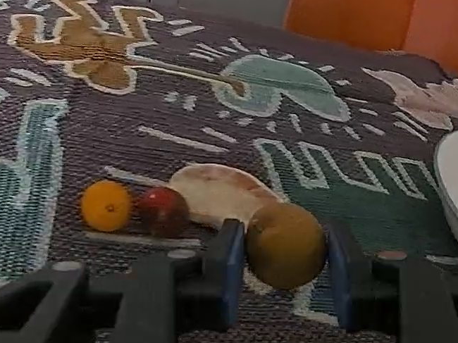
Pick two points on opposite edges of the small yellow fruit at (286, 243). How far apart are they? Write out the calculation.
Real size ≈ 2.3 cm
Opposite edges: (286, 203), (286, 289)
Apparent size = 289 - 203 = 86 px
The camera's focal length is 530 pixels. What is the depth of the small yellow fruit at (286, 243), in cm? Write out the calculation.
Distance from the camera = focal length · real size / apparent size = 530 · 2.3 / 86 = 14.2 cm
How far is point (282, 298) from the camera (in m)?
0.237
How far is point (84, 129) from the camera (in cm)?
29.3
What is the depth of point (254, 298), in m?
0.232
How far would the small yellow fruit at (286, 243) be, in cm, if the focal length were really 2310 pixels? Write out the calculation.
Distance from the camera = focal length · real size / apparent size = 2310 · 2.3 / 86 = 61.8 cm
